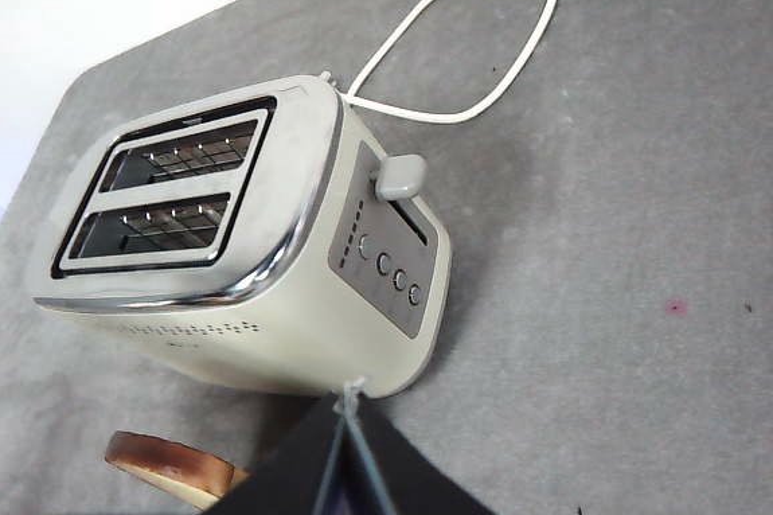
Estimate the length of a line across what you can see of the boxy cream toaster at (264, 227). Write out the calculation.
Actual size ≈ 28.4 cm
Opposite edges: (92, 147), (444, 310)
Size in pixels = sqrt((444 - 92)^2 + (310 - 147)^2) = 388 px
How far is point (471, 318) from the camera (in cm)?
43.5
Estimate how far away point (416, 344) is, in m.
0.399
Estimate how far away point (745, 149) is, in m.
0.387
